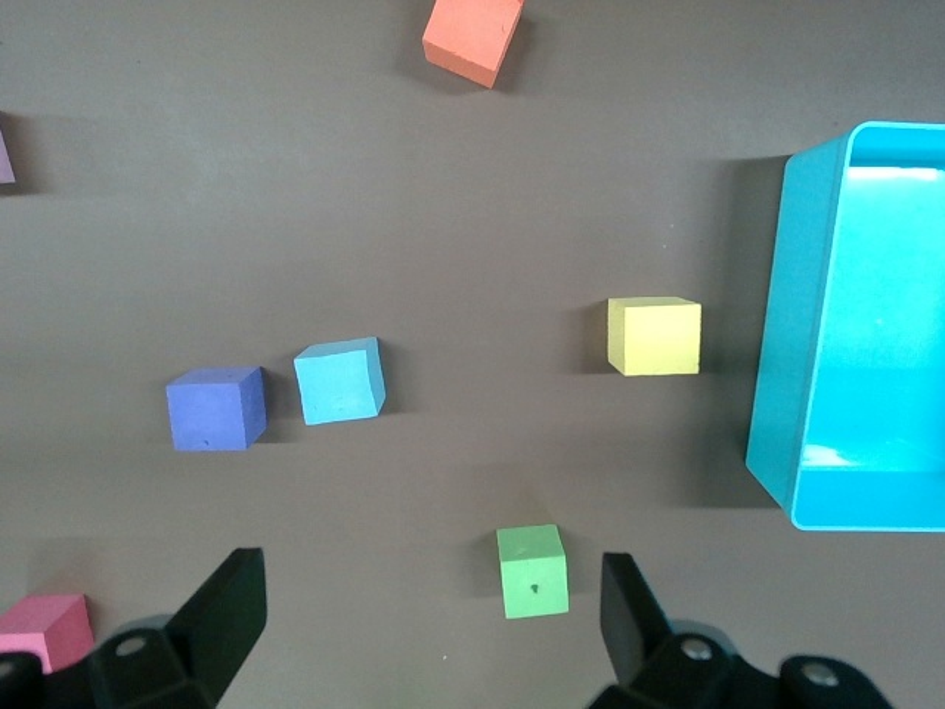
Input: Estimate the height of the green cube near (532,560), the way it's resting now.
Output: approx. 61 mm
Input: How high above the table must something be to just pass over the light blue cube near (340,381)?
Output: approx. 61 mm
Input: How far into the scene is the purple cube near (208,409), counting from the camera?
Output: approx. 483 mm
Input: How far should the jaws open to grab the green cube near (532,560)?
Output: approx. 61 mm
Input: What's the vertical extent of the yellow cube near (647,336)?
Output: approx. 66 mm
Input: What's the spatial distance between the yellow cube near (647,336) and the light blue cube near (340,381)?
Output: approx. 258 mm
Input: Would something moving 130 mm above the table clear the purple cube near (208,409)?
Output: yes
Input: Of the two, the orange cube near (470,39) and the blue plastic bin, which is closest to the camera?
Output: the orange cube
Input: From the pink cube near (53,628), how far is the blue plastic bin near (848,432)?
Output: approx. 789 mm
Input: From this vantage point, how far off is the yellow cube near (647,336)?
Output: approx. 472 mm
